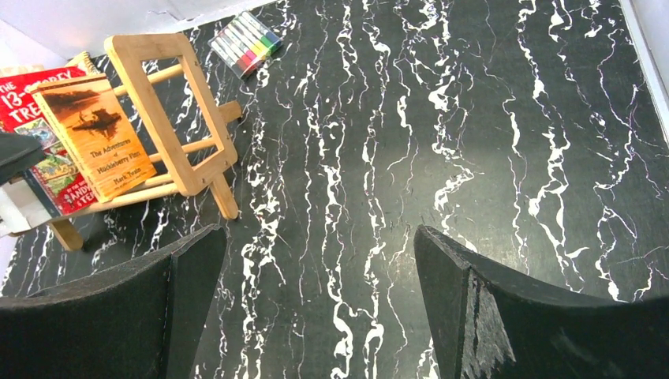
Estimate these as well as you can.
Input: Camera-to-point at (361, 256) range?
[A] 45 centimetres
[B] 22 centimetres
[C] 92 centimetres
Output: A
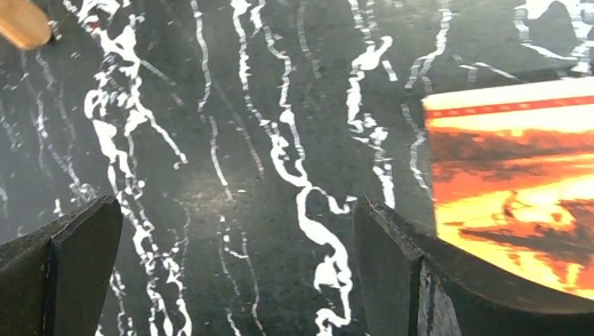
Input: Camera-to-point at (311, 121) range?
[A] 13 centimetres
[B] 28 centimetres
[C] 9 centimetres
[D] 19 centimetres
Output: B
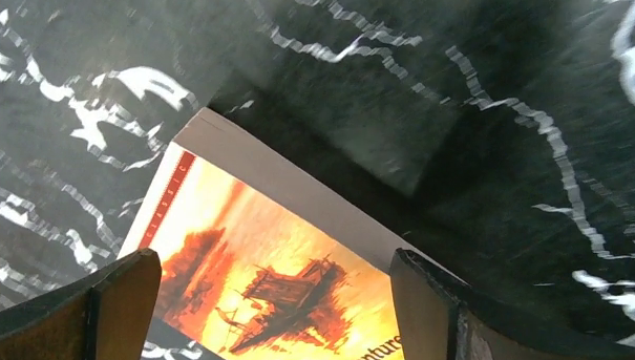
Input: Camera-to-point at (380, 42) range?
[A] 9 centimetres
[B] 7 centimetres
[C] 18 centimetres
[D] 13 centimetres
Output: D
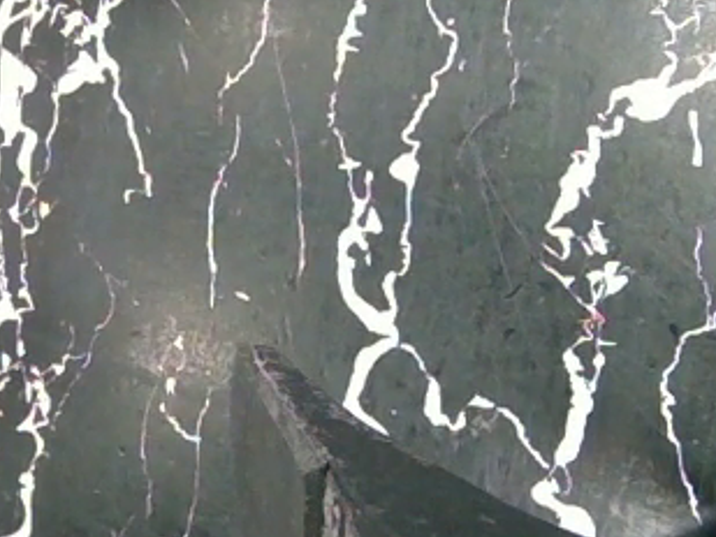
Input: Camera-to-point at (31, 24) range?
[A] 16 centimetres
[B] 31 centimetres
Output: B
